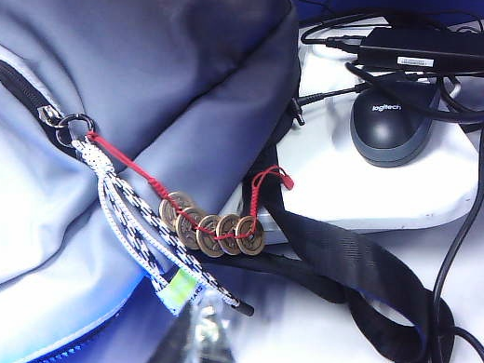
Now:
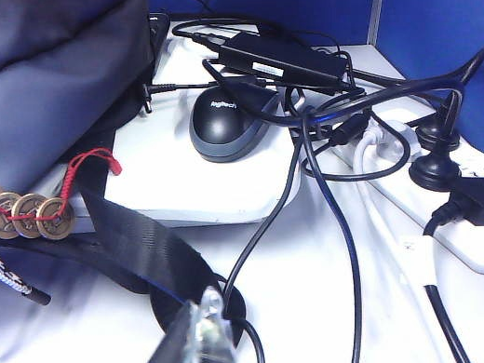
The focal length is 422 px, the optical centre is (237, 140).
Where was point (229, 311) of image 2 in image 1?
[439, 319]
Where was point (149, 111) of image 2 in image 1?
[302, 123]
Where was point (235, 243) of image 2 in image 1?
[414, 248]
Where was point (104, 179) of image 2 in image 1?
[279, 193]
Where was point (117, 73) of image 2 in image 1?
[280, 93]
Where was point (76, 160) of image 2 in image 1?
[257, 179]
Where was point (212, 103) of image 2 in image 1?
[374, 108]
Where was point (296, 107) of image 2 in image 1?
[453, 96]
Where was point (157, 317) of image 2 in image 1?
[359, 325]
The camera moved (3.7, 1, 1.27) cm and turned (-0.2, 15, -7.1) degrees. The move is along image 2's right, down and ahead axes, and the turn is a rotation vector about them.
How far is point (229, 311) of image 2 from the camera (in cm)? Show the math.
Match in image 1: (439, 319)
Lens distortion: small
Corrected for the turn = (439, 319) rotated by (0.2, -15, 7.1) degrees = (295, 319)
Parallax in x = 295 − 229 = 66 px
Pixels from centre = 295 − 237 = 58 px
Depth = (focal length × move right − pixels from centre × move ahead) / parallax = (422 × 3.7 − 58 × 1.27) / 66 = (1561.4 − 73.66) / 66 = 1487.74 / 66 = 22.5 cm
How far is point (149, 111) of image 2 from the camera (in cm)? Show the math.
Match in image 1: (302, 123)
Lens distortion: small
Corrected for the turn = (302, 123) rotated by (0.2, -15, 7.1) degrees = (193, 123)
Parallax in x = 193 − 149 = 44 px
Pixels from centre = 193 − 237 = -44 px
Depth = (focal length × move right − pixels from centre × move ahead) / parallax = (422 × 3.7 − (-44) × 1.27) / 44 = (1561.4 − (-55.88)) / 44 = 1617.28 / 44 = 36.8 cm
